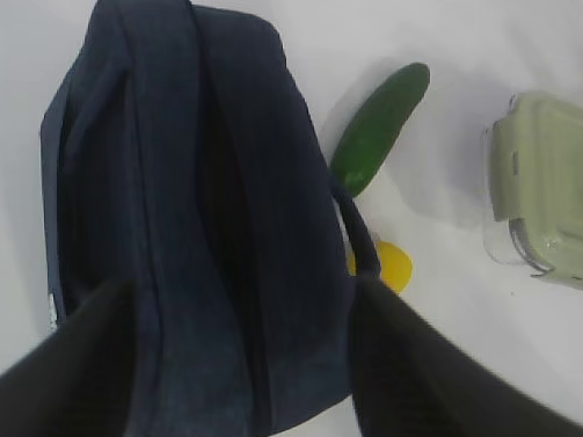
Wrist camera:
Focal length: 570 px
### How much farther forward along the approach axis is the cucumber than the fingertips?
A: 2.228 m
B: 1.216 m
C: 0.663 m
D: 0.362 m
D: 0.362 m

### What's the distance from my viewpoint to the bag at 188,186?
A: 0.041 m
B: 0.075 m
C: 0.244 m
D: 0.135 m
C: 0.244 m

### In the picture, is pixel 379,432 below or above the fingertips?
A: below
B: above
A: below

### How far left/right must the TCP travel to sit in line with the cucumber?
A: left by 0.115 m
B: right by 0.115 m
B: right by 0.115 m

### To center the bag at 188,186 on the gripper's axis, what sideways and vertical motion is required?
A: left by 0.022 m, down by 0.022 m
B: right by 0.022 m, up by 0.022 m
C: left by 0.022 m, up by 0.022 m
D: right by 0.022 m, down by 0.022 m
A: left by 0.022 m, down by 0.022 m

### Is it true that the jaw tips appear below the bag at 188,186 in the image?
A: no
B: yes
B: yes

